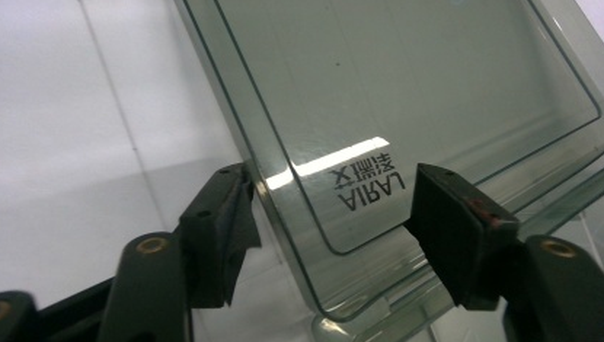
the spot at pixel <352, 61> distance from lens: 13.7cm
distance the spot at pixel <24, 82> to the spot at pixel <5, 239>: 4.5cm
the spot at pixel <12, 29>–the spot at pixel <352, 61> distance: 11.6cm
depth of the spot at pixel <406, 251>: 12.7cm
distance the spot at pixel <563, 28> to the spot at pixel <406, 251>: 19.5cm
